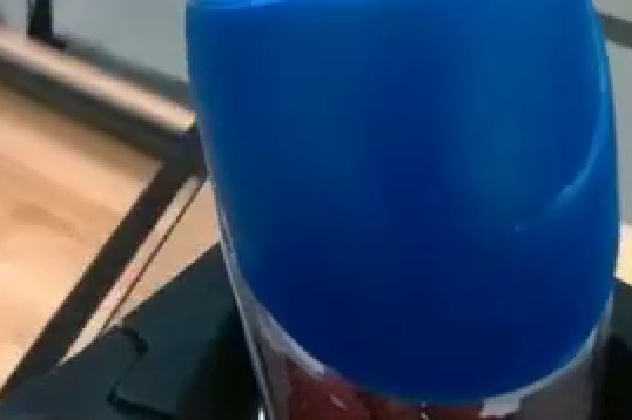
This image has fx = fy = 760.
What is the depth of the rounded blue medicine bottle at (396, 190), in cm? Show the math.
Physical size ≈ 3.8 cm
Edges: (220, 201), (616, 178)
Size in pixels = √((616 - 220)² + (201 - 178)²) = 397 px
Depth = focal length · physical size / size in pixels = 760 · 3.8 / 397 = 7.3 cm
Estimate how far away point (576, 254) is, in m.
0.070
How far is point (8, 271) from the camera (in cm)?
44.8
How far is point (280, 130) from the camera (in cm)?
7.0
